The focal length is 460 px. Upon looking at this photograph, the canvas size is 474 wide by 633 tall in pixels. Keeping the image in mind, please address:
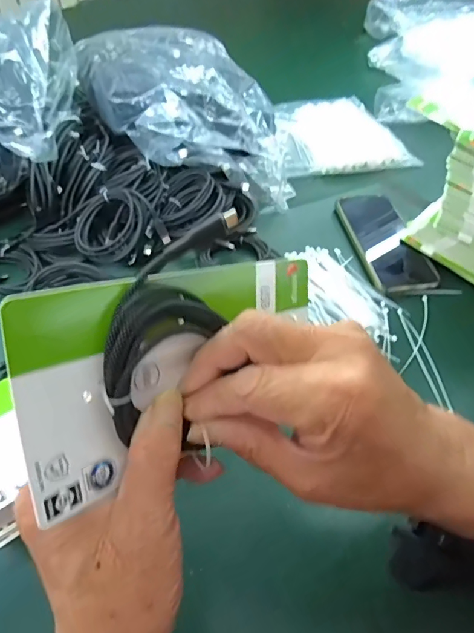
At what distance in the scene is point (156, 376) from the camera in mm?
231

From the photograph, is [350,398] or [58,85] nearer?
[350,398]

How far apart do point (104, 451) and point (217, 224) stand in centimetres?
12.0

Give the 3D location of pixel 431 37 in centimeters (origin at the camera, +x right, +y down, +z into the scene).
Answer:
(32.3, -46.2, 75.8)

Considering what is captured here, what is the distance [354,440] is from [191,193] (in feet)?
1.412

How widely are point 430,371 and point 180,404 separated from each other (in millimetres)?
315

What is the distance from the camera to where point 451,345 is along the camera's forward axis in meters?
0.469

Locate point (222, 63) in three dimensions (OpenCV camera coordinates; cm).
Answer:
(-1.8, -31.5, 57.0)

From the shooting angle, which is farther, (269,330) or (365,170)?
(365,170)

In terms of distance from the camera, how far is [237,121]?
1.521 ft

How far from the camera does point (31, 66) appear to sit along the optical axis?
463 millimetres

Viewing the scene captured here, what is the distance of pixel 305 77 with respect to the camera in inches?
36.83

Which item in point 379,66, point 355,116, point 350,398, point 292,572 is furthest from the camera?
point 379,66

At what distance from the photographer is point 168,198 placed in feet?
1.846

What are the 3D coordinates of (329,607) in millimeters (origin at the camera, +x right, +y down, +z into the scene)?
(68, 214, 336)

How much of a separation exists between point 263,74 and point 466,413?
84.9 cm

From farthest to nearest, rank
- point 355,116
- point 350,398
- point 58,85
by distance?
point 355,116 → point 58,85 → point 350,398

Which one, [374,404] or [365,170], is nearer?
[374,404]

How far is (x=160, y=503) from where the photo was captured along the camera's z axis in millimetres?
206

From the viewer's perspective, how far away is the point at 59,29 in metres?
0.553

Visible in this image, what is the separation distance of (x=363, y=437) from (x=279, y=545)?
20.7 centimetres

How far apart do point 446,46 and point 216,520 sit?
0.802 metres

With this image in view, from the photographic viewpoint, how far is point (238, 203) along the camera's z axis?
0.582m
